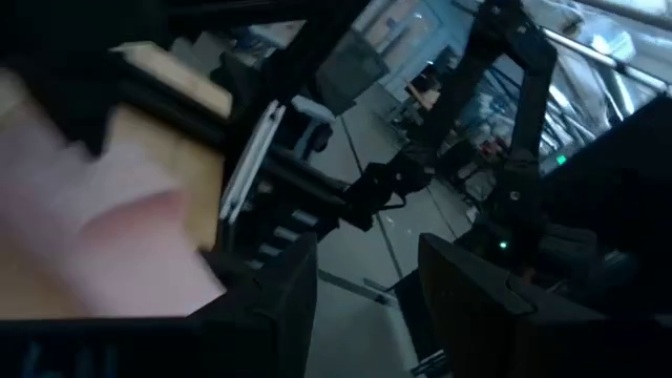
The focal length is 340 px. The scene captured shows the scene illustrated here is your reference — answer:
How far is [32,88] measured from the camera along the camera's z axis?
19.1 centimetres

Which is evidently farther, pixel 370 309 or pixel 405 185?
pixel 370 309

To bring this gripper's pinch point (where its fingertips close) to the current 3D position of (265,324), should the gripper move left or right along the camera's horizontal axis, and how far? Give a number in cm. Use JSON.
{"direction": "left", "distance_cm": 2.2}

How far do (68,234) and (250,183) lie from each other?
0.649 ft

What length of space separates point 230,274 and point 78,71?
0.203 metres

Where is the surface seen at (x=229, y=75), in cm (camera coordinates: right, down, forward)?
(-51.0, -54.8, 158.6)

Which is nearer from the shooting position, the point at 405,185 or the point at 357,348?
the point at 405,185

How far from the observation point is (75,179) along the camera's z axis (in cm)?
24.0

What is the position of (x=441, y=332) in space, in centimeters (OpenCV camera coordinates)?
(2.7, 3.7, 8.9)

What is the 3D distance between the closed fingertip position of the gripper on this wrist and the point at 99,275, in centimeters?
20.2

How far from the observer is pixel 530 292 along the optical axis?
0.067 m

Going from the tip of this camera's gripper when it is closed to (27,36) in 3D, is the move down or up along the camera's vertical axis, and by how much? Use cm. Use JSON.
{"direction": "up", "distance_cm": 9.0}

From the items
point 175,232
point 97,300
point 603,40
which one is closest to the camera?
point 97,300

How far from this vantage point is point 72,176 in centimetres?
24.0

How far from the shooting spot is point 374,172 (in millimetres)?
568

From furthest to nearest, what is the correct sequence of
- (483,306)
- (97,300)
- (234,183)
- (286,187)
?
1. (286,187)
2. (234,183)
3. (97,300)
4. (483,306)

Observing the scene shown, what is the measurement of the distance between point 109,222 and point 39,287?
56 mm

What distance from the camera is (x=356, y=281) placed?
2.115 meters

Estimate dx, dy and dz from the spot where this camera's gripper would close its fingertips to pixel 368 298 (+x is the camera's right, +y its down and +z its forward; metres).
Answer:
(0.172, 0.632, 1.967)

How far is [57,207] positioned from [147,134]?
17.8 centimetres

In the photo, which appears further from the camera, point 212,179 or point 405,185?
point 405,185

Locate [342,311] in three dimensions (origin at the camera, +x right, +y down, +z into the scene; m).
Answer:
(0.025, 0.644, 1.836)

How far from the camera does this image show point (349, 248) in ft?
7.687

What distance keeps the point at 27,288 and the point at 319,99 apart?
1.516 m

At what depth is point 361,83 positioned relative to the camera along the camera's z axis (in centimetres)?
160.8

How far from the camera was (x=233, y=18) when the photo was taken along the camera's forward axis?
356mm

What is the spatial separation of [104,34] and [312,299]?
0.571 feet
